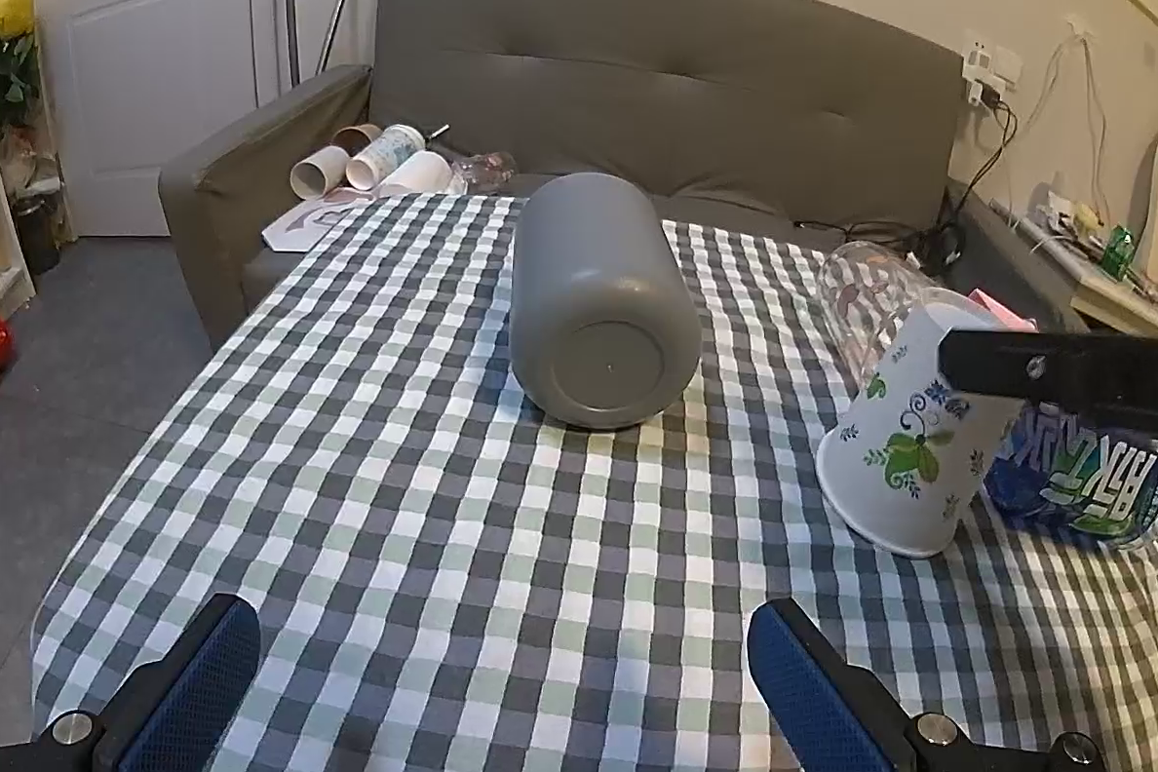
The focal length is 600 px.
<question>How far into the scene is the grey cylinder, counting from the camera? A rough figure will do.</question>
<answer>19 centimetres</answer>
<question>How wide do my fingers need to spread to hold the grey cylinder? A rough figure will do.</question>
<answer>6 centimetres</answer>
